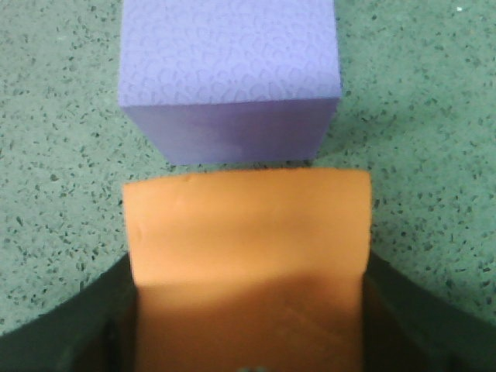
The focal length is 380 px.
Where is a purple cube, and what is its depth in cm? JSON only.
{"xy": [228, 80], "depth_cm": 10.2}
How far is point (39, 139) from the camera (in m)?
0.166
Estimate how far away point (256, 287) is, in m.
0.084
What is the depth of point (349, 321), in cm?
8.6
